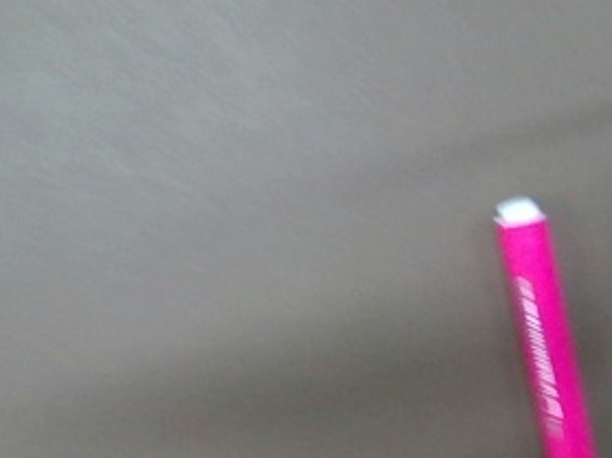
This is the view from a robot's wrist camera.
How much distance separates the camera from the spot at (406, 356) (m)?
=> It's about 0.283 m away.
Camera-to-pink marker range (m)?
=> It's 0.279 m away.
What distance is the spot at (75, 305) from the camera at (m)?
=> Close to 0.275 m.
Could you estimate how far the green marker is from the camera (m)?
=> I can't spot any green marker.
